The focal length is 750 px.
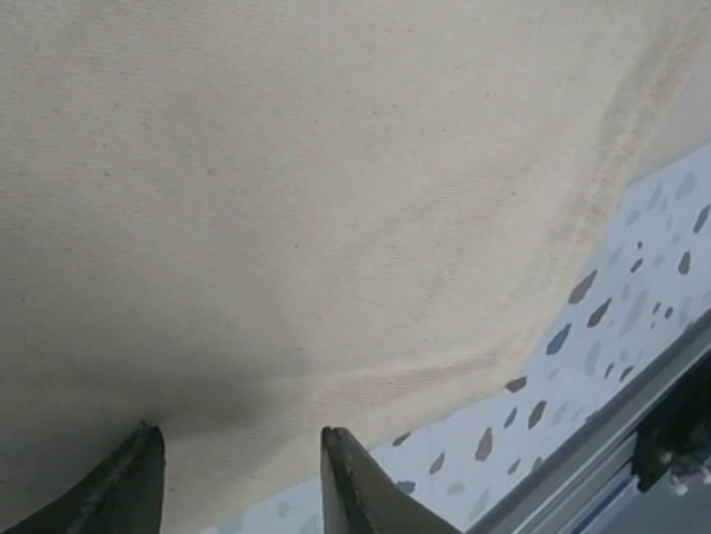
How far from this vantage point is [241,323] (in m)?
0.153

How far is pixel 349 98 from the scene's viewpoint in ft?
0.496

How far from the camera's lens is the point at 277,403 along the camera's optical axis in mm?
173

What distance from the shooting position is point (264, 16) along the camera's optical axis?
0.130 metres

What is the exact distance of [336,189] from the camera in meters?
0.158

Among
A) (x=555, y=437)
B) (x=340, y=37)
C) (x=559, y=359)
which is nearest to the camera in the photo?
(x=340, y=37)

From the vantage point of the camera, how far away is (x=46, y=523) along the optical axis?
0.090m

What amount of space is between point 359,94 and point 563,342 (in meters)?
0.238

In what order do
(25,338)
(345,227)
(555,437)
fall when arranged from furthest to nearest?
1. (555,437)
2. (345,227)
3. (25,338)

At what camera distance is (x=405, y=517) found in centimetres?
9.5

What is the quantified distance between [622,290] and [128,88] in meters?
0.314

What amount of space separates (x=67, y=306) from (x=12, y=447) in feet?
0.097

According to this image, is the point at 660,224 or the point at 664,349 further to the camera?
the point at 664,349

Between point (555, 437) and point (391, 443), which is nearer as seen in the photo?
point (391, 443)

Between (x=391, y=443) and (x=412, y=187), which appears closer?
(x=412, y=187)

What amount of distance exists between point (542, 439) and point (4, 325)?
323 millimetres

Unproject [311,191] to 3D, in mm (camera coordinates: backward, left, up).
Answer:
(-153, 9, 15)

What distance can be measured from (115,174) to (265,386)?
0.065m

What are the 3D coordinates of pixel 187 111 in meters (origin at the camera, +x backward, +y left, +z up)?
(-0.127, 0.029, 0.026)

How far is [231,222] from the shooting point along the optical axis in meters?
0.142

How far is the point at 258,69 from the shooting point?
134mm

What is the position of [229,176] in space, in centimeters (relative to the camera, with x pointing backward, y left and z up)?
(-13.8, 2.4, 1.7)

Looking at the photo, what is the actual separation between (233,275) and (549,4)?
0.320ft
